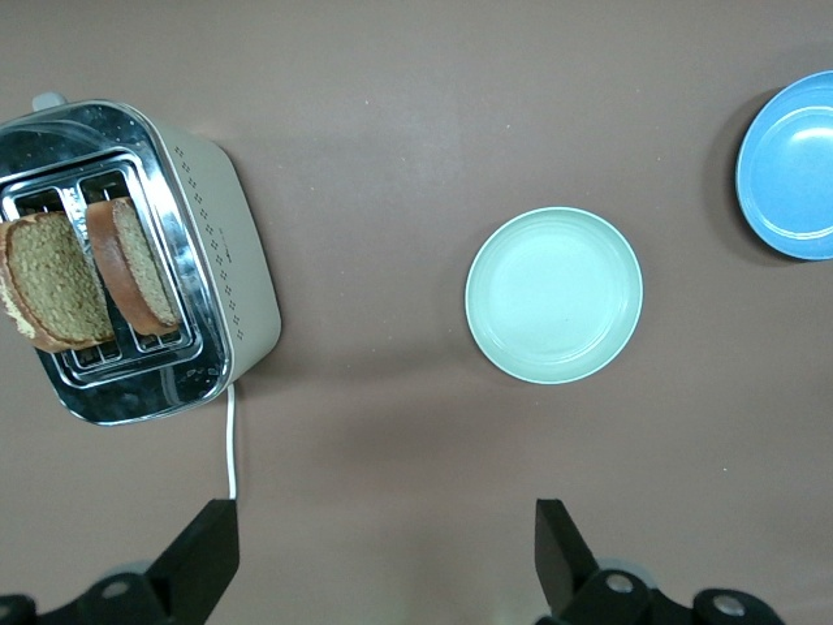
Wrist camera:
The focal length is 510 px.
Which side would I find the slice at pixel column 50, row 289 on relative to my fingers, left or right?
Easy: left.

Check whether the toaster at pixel column 73, row 155 sits less than 60cm away from the jaw tips. Answer yes or no.
yes

Suppose you drive the end effector forward by 53cm. Would you still come up short of the slice at pixel column 50, row 289? Answer yes or no.
no

What vertical correction in the tool frame aligns the tool tip with the slice at pixel column 50, row 289 (centimetres)? No need to be exact.
Should be 6cm up.

